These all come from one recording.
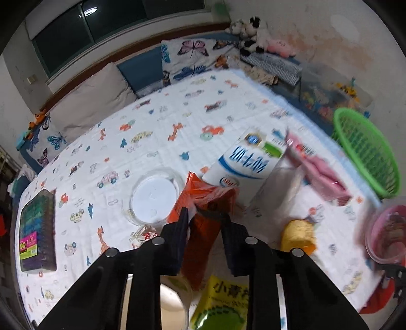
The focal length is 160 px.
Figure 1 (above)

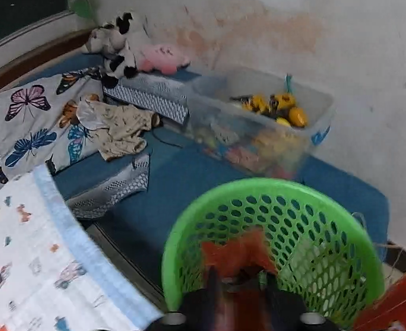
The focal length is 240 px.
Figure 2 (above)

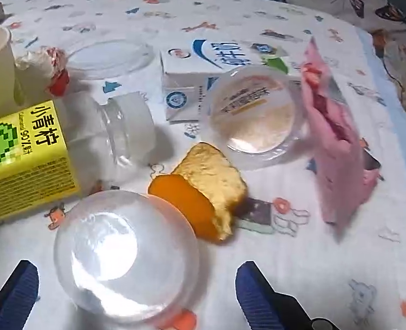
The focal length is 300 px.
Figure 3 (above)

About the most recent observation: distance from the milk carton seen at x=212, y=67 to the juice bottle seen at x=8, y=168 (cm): 14.4
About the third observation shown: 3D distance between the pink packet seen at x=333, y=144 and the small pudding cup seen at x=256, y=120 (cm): 7.2
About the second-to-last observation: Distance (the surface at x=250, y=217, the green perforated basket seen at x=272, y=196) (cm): 4.9
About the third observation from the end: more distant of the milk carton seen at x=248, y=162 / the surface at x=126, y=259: milk carton seen at x=248, y=162
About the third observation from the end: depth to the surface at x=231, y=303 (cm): 10.2
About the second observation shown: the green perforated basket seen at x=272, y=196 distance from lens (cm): 34.8
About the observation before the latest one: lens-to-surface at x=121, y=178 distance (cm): 79.5
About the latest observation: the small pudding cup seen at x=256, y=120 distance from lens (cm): 19.4
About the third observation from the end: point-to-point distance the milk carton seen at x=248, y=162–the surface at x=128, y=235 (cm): 19.4
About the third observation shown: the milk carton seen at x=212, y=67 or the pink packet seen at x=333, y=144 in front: pink packet
